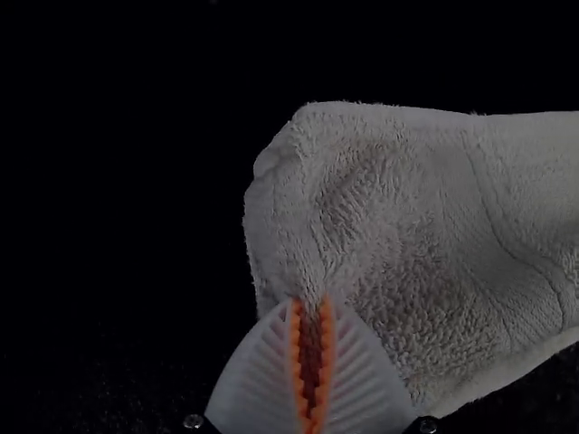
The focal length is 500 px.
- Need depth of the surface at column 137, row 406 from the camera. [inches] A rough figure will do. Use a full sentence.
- In camera coordinates, the surface at column 137, row 406 has a depth of 6 in.
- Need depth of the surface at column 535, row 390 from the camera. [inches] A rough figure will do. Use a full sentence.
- The scene depth at the surface at column 535, row 390 is 7 in.
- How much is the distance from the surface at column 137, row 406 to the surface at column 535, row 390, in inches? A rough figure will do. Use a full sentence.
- The straight-line distance between the surface at column 137, row 406 and the surface at column 535, row 390 is 6 in.
